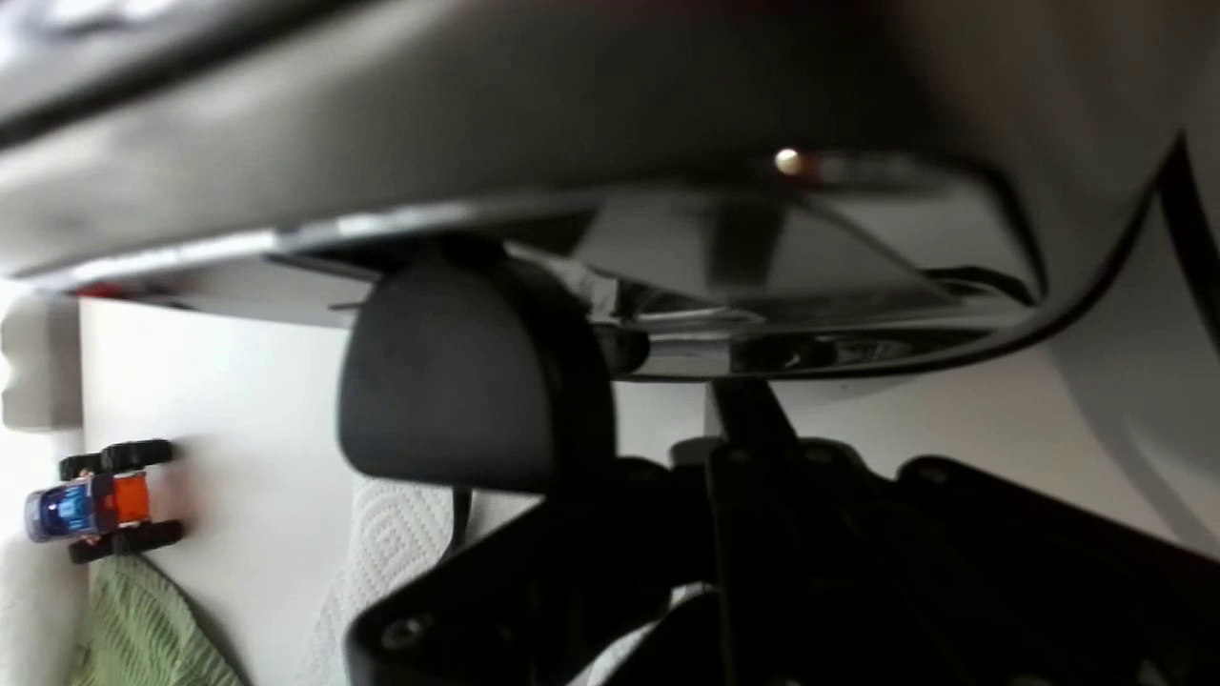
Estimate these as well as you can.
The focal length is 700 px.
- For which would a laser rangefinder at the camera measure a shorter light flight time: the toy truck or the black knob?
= the black knob
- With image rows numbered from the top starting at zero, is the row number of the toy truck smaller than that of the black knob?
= no
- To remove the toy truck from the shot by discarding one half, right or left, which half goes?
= left
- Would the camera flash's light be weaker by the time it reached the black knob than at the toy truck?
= no
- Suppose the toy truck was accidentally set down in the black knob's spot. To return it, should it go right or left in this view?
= left
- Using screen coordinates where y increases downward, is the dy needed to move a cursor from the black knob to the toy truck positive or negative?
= positive
